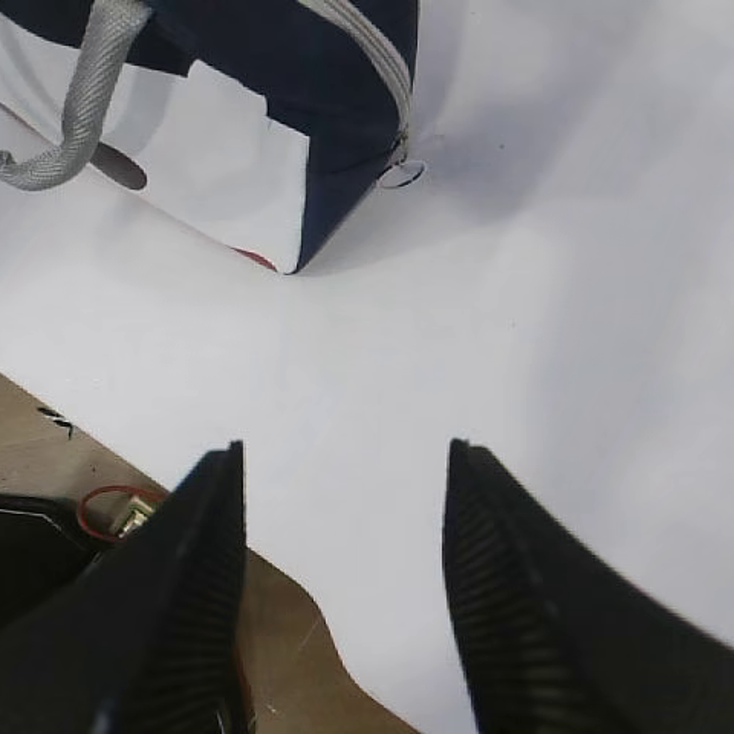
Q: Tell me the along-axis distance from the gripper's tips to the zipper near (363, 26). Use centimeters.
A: I'd say 23.5 cm.
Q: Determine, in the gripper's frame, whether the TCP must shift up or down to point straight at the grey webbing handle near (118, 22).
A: It's up in the gripper's frame.
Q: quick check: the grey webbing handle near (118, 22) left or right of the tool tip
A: Should be left.
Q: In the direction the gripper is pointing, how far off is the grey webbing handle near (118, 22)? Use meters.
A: 0.208 m or so.
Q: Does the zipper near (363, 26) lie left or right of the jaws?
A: That's right.
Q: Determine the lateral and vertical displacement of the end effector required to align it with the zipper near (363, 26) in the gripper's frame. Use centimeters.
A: Move the gripper 1.3 cm to the right and 6.2 cm up.
